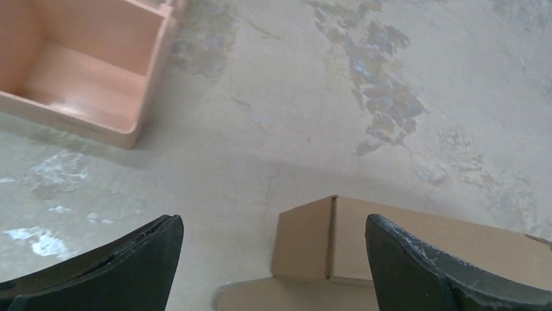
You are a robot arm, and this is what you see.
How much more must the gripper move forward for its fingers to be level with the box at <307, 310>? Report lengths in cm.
The approach depth from the fingertips to the box at <307, 310> is about 2.0 cm.
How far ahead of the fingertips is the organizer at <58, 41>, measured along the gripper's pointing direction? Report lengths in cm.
Along where the gripper points, the separation between its tips and the organizer at <58, 41> is 14.8 cm.
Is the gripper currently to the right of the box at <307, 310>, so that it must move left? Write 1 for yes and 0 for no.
0
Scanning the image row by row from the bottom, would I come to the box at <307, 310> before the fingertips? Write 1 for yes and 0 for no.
1.
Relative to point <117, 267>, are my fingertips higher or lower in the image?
In the image, the fingertips appear higher than point <117, 267>.
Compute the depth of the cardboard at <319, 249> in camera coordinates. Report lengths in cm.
The camera is separated from the cardboard at <319, 249> by 21.1 cm.
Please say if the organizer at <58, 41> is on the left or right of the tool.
For alignment with the organizer at <58, 41>, the direction of travel is left.
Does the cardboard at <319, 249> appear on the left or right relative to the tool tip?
To line up with the cardboard at <319, 249>, the gripper must shift right.
